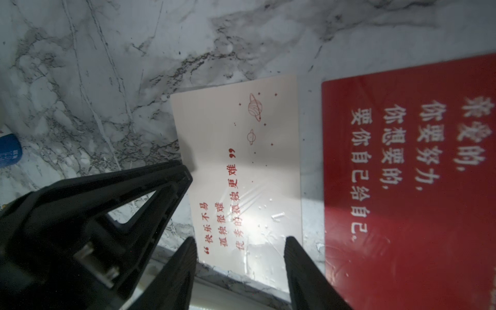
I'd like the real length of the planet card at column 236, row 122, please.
around 14.9 cm
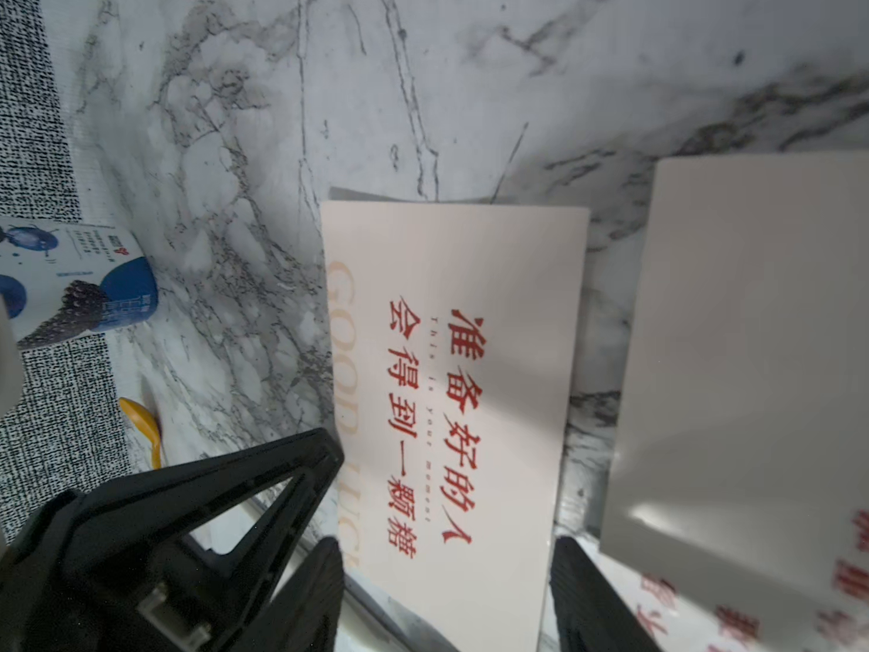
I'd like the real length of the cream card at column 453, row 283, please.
around 14.3 cm
